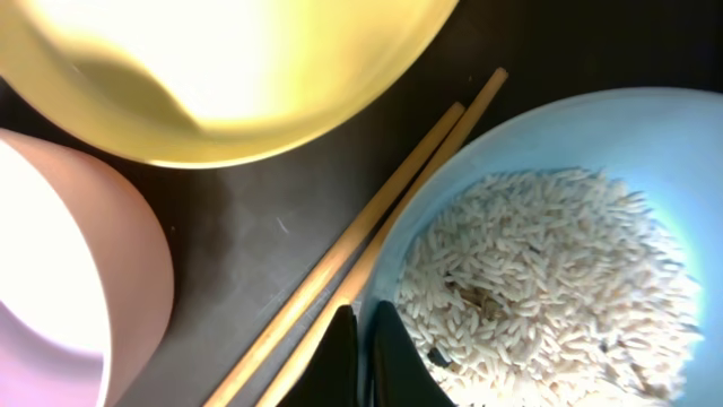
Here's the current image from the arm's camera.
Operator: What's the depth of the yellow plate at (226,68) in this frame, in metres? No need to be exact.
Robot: Maybe 0.13m.
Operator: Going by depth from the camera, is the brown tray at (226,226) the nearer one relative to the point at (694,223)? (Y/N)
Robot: N.
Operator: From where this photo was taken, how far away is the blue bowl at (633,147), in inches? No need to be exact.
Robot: It's 4in away.
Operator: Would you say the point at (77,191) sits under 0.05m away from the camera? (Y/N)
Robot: N.
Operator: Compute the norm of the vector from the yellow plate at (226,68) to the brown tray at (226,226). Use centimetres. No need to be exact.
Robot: Somewhere around 6cm.
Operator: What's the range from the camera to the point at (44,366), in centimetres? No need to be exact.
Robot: 15cm, roughly.
